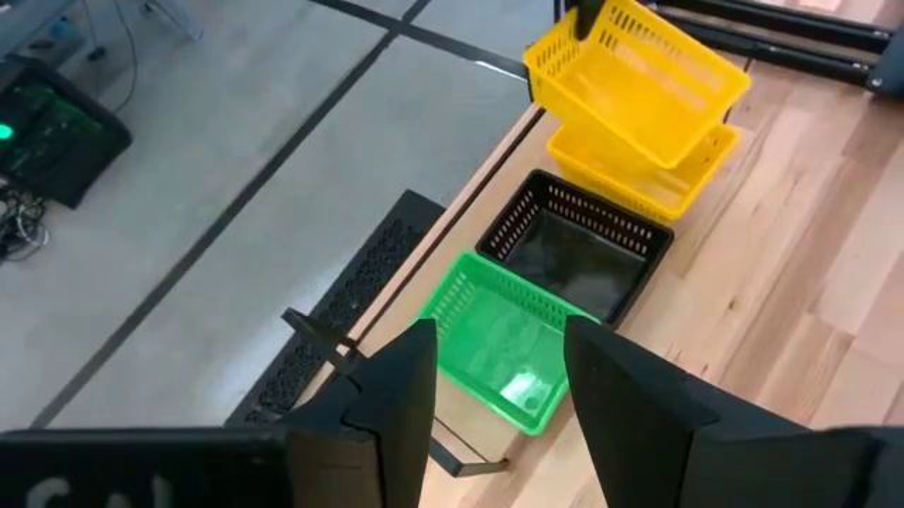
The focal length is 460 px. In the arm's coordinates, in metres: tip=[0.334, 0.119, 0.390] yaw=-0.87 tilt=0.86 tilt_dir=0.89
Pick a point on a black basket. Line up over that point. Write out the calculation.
Black basket: at (578, 260)
Where the gripper would land: (559, 463)
Error right in the image ≈ 0.043 m
Error up in the image ≈ 0.197 m
Image right, in the arm's axes = (cos(yaw), sin(yaw)) = (cos(-0.87), sin(-0.87)) = (0.645, -0.764)
Image up, in the arm's axes = (-sin(yaw), cos(yaw)) = (0.764, 0.645)
Move = error right · image right + error up · image up = 0.043 · (0.645, -0.764) + 0.197 · (0.764, 0.645) = (0.178, 0.094) m
Goal = tip + move = (0.334, 0.119) + (0.178, 0.094) = (0.512, 0.213) m
Distance to move = √(0.178² + 0.094²) = 0.201 m
Lined up already (within 0.02 m)? 0.201 ≥ 0.02, so no
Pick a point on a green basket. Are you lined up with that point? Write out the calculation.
Green basket: at (504, 346)
Where the gripper would land: (559, 463)
Error right in the image ≈ -0.042 m
Error up in the image ≈ 0.107 m
Image right, in the arm's axes = (cos(yaw), sin(yaw)) = (cos(-0.87), sin(-0.87)) = (0.645, -0.764)
Image up, in the arm's axes = (-sin(yaw), cos(yaw)) = (0.764, 0.645)
Move = error right · image right + error up · image up = -0.042 · (0.645, -0.764) + 0.107 · (0.764, 0.645) = (0.055, 0.101) m
Goal = tip + move = (0.334, 0.119) + (0.055, 0.101) = (0.389, 0.220) m
Distance to move = √(0.055² + 0.101²) = 0.115 m
Lined up (within 0.02 m)? 0.115 ≥ 0.02, so no
